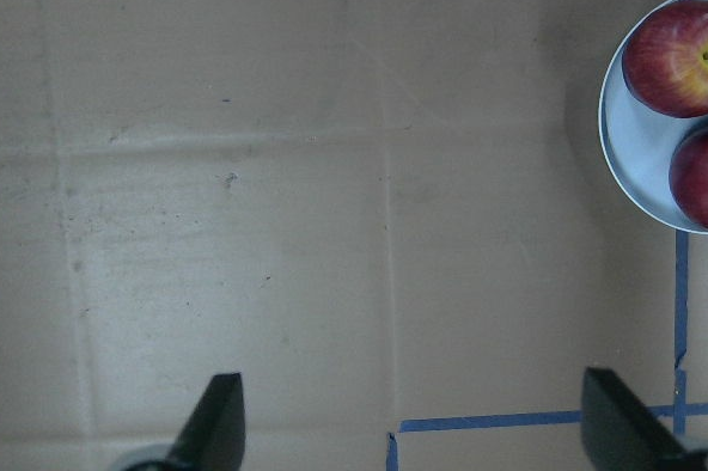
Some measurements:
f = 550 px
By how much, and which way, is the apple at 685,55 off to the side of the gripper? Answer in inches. 7 to the right
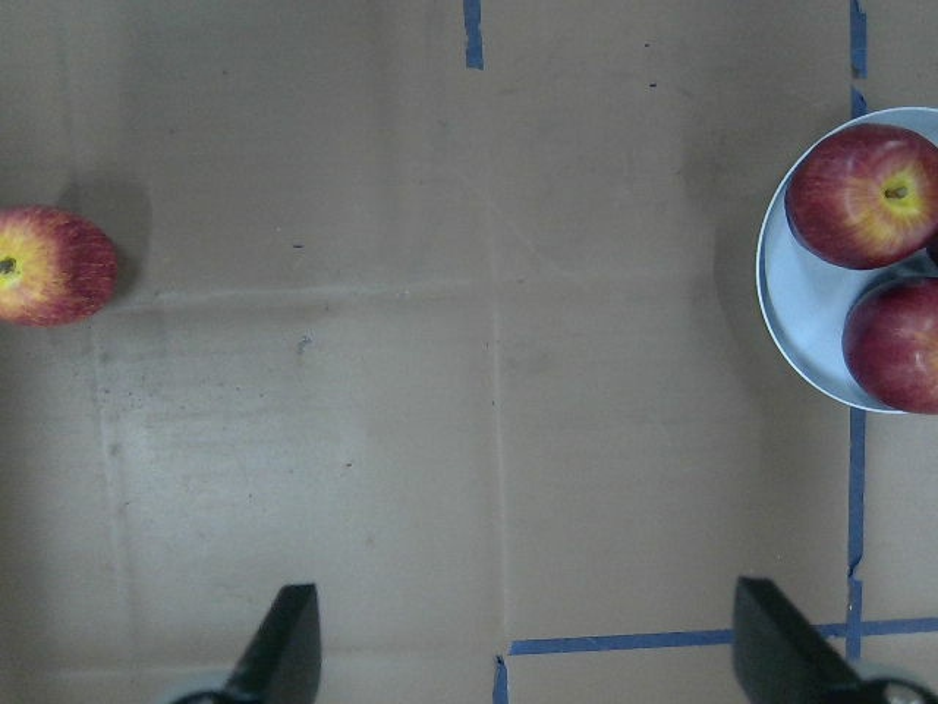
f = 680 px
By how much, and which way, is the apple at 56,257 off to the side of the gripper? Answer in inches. 9 to the left
